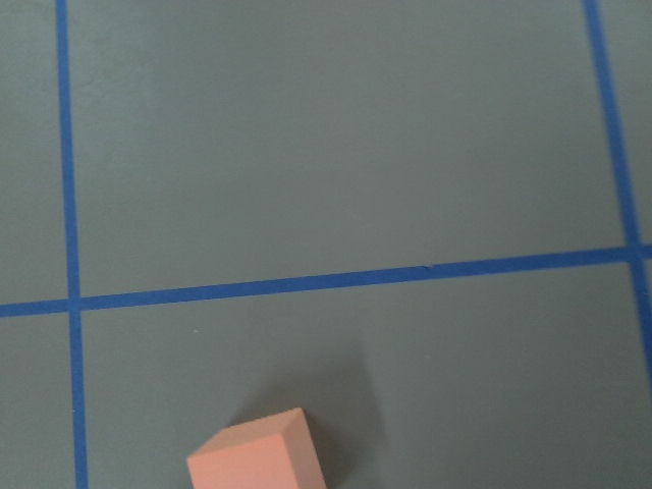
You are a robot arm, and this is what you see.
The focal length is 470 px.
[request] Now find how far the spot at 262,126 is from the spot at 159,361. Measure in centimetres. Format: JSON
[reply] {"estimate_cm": 18.9}
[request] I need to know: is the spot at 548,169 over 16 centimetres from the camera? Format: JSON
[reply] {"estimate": true}
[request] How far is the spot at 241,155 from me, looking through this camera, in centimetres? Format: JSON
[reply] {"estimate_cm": 35.1}
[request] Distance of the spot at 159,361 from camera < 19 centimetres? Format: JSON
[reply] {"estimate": false}
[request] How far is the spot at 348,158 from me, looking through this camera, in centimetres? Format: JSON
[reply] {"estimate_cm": 34.0}
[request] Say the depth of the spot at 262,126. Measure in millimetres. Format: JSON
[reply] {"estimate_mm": 351}
